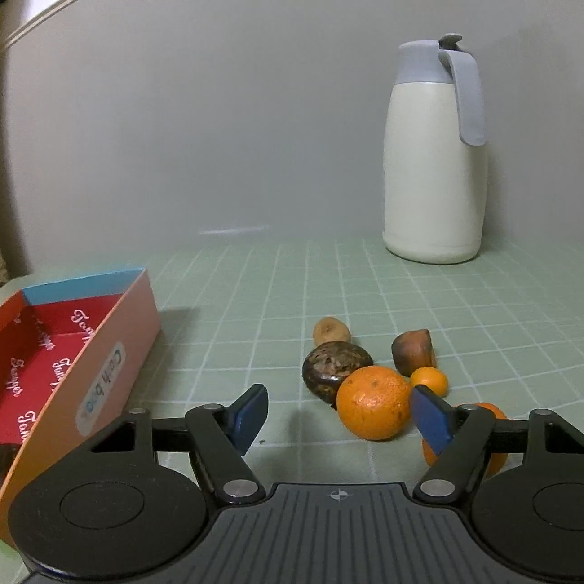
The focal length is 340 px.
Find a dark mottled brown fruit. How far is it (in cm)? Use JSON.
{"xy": [333, 371], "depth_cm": 19.0}
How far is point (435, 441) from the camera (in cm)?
11.0
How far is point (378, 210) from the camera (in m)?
0.478
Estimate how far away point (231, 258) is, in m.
0.421
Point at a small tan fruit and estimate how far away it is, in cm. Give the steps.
Location: (331, 331)
Edges: (312, 333), (348, 328)
Span in pixels = √((348 - 312)² + (333 - 328)²) = 36 px
Actual span ≈ 2.5 cm
Depth = focal length · actual span / span in pixels = 340 · 2.5 / 36 = 23.6 cm
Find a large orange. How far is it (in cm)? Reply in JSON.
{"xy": [374, 403], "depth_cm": 15.3}
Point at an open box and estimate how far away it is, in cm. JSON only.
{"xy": [115, 355], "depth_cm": 18.2}
